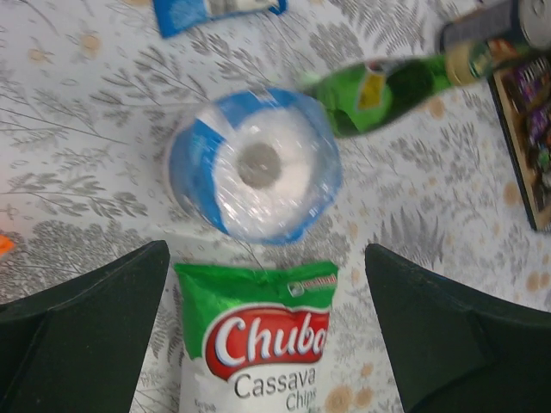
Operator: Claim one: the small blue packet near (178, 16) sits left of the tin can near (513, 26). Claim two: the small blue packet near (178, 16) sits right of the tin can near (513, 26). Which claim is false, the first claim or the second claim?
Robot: The second claim.
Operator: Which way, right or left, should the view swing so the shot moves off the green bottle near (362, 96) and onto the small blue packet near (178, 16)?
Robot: Left.
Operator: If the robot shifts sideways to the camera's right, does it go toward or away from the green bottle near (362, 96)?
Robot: Toward.
